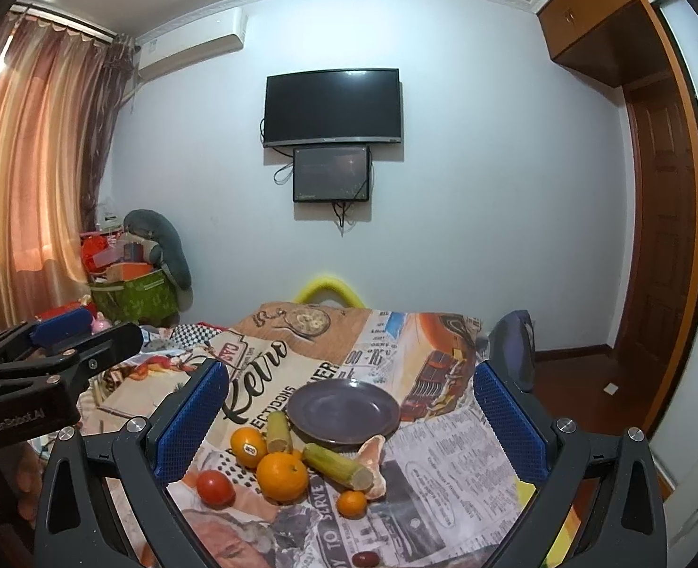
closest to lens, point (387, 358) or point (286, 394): point (286, 394)
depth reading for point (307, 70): 131.0 centimetres
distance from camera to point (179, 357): 53.8 centimetres
